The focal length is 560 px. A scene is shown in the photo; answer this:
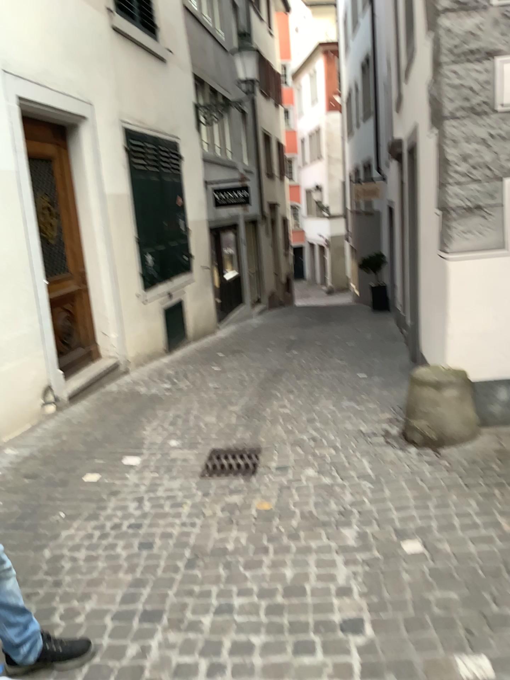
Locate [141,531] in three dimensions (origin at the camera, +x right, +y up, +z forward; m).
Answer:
(-0.61, -1.03, 3.00)

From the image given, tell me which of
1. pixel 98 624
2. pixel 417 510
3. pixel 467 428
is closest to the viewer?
pixel 98 624

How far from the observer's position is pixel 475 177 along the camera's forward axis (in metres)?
3.51

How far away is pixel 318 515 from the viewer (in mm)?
2980

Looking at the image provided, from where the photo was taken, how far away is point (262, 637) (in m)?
2.11

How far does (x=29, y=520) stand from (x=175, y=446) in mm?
1253

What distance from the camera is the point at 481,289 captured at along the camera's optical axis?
3631 mm

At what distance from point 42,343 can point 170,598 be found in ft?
10.2

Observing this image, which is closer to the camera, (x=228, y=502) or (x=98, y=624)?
(x=98, y=624)

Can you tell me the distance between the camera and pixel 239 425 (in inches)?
181

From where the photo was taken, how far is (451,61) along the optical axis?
3.38 meters

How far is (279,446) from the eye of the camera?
406 cm

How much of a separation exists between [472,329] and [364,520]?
61.1 inches

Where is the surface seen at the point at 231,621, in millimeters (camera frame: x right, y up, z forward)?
(-98, -1112, 2215)

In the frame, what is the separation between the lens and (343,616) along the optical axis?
7.15ft

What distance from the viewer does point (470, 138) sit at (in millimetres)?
3465

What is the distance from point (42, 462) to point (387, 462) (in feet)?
7.89

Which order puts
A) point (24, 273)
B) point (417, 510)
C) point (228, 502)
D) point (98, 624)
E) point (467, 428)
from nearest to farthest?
point (98, 624) < point (417, 510) < point (228, 502) < point (467, 428) < point (24, 273)

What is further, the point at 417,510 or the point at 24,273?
the point at 24,273

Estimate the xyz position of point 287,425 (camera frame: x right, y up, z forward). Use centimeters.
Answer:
(24, -69, 448)

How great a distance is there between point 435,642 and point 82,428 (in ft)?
11.3

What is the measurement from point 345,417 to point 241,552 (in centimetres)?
199
